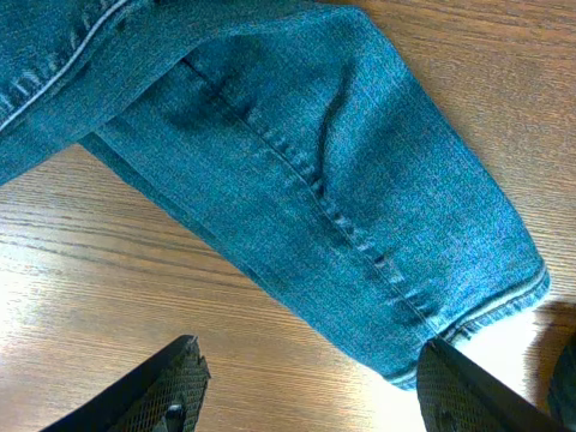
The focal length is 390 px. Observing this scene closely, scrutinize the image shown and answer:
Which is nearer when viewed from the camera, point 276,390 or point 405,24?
point 405,24

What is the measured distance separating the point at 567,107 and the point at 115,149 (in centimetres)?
25.8

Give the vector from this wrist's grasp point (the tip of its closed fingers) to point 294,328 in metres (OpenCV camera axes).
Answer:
(0.000, 0.045, 0.183)

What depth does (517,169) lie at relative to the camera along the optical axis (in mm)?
225

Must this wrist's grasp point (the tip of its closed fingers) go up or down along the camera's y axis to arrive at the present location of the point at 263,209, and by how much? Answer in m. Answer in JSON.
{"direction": "up", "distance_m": 0.039}

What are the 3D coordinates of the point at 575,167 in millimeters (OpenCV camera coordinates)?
(173, -29, 222)

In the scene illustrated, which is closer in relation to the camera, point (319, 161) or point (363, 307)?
point (319, 161)

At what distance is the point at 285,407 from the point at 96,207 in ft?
0.66

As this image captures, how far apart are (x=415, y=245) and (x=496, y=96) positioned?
0.10m

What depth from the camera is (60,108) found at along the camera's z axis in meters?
0.20

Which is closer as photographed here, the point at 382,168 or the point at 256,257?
the point at 382,168

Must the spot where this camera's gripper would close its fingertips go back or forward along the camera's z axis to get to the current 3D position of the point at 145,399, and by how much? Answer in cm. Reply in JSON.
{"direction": "back", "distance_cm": 2.9}

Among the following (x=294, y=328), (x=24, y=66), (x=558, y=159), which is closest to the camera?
(x=24, y=66)

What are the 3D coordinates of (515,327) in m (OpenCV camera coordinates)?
(0.161, 0.079, 0.265)

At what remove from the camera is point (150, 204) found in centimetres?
25.1

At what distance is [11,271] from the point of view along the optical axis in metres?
0.28

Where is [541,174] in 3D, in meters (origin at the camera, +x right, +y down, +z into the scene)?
(0.153, -0.025, 0.225)

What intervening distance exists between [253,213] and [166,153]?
0.06m

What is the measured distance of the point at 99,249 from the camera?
0.27 meters

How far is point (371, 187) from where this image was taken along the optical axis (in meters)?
0.22

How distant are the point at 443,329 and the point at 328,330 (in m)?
0.08

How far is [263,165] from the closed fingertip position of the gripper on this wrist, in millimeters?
147

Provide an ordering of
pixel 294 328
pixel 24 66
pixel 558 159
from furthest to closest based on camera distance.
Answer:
pixel 294 328, pixel 558 159, pixel 24 66

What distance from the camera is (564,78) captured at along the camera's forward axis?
0.20 metres

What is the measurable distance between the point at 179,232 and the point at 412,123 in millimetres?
158

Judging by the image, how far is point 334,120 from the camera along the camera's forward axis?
0.694 ft

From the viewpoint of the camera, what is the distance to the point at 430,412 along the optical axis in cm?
8.5
